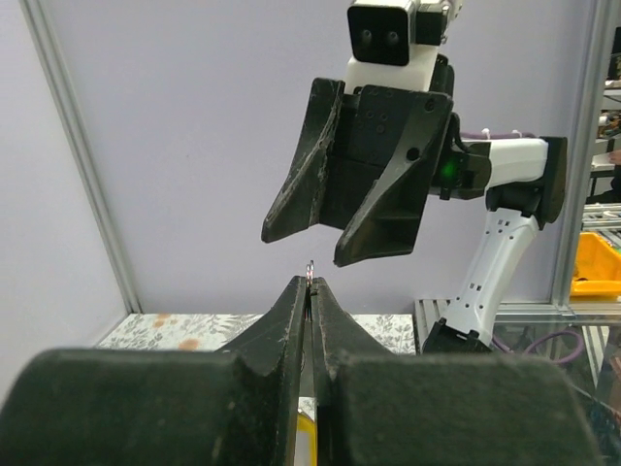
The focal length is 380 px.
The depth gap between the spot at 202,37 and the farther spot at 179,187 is 6 inches.
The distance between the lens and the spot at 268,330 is 4 inches.
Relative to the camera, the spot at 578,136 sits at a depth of 26 inches.
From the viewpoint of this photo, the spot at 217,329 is 34 inches away.
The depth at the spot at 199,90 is 30 inches.
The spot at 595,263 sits 35 inches from the camera.
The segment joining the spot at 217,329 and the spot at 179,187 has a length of 13 inches.
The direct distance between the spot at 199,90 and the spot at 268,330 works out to 31 inches.
